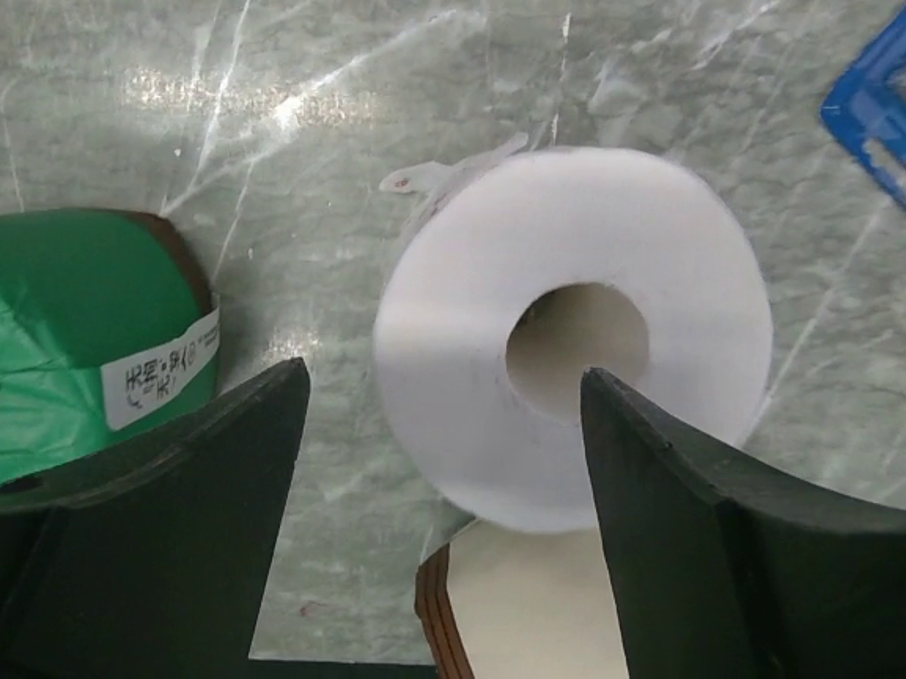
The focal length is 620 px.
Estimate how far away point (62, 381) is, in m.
0.160
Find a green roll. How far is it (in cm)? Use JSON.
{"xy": [93, 333], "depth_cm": 17.0}
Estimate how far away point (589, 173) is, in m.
0.153
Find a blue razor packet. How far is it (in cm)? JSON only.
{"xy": [897, 109], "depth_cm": 26.8}
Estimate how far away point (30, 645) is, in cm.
6.2
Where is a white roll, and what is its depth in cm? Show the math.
Pixel: (557, 263)
Opposite edges: (391, 426), (739, 230)
Size in the image = sqrt((739 - 391)**2 + (426 - 230)**2) = 399 px
Real size ~ 10.5 cm
Depth = focal length * real size / size in the image = 620 * 10.5 / 399 = 16.3 cm
